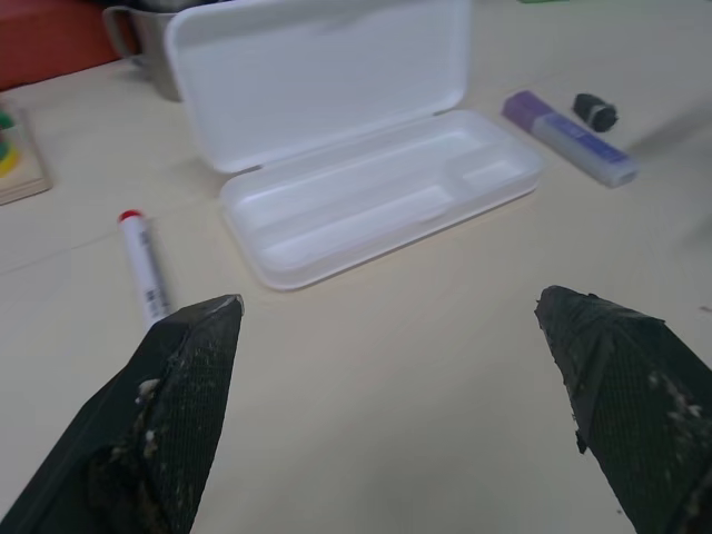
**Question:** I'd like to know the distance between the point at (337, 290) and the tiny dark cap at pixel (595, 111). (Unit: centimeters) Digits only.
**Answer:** 27.2

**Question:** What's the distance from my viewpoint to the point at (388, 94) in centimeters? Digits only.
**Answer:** 32.8

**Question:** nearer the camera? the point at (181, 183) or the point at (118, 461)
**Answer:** point at (118, 461)

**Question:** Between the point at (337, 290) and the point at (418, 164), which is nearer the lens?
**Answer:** point at (337, 290)

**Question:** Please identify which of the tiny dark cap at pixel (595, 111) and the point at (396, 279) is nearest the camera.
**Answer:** point at (396, 279)

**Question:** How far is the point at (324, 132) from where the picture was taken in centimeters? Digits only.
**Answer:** 32.3

